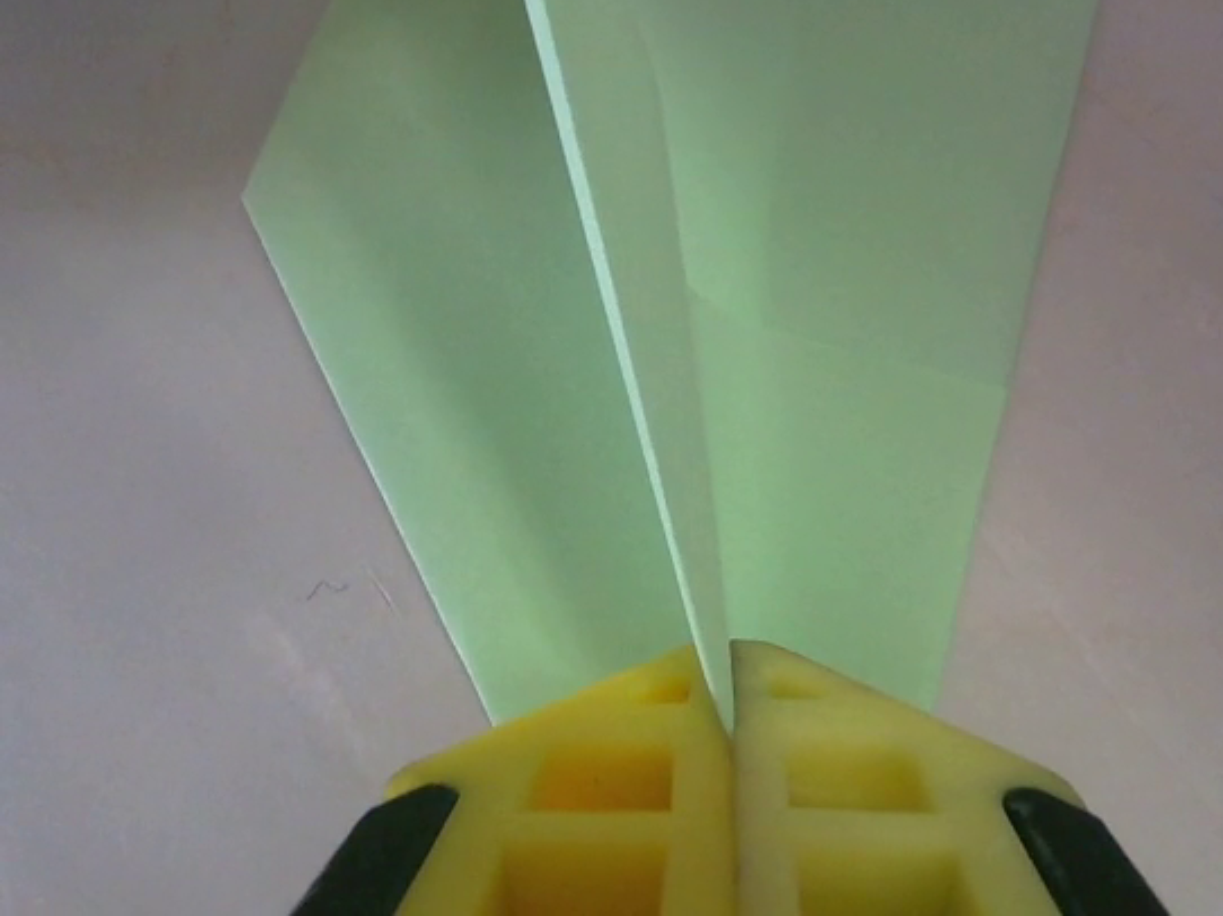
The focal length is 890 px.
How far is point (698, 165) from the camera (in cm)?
11.0
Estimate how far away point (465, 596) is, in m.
0.104
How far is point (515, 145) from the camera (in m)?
0.115
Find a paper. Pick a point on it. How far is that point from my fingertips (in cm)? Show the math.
Where the fingertips would meet: at (730, 691), depth ≈ 9.4 cm
Paper: at (655, 229), depth ≈ 10.9 cm
Forward = object depth − fingertip depth = 10.9 − 9.4 = 1.5 cm
Right of the fingertips ≈ -0.9 cm
Down from the fingertips ≈ -5.2 cm
Distance = √(forward² + right² + down²) = √(1.5² + (-0.9)² + (-5.2)²) = 5.5 cm
